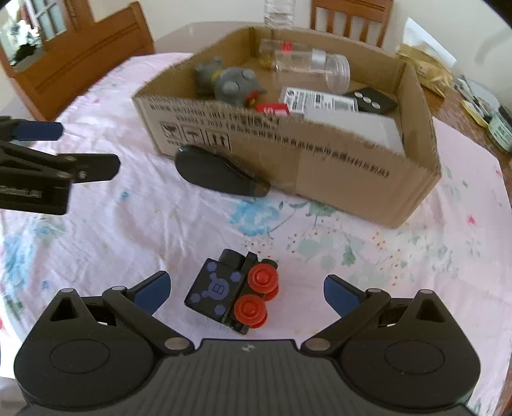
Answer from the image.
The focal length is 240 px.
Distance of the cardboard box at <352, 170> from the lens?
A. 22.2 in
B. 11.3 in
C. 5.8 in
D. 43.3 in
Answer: C
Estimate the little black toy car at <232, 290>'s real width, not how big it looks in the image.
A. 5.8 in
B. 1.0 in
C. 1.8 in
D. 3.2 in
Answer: C
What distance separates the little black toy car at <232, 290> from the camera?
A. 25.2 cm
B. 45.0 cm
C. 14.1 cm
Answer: C
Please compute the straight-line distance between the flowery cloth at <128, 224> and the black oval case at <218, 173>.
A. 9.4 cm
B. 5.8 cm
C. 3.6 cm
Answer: A
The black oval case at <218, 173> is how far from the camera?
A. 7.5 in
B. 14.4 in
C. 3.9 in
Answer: A
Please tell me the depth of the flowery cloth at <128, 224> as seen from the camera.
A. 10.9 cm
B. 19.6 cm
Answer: B
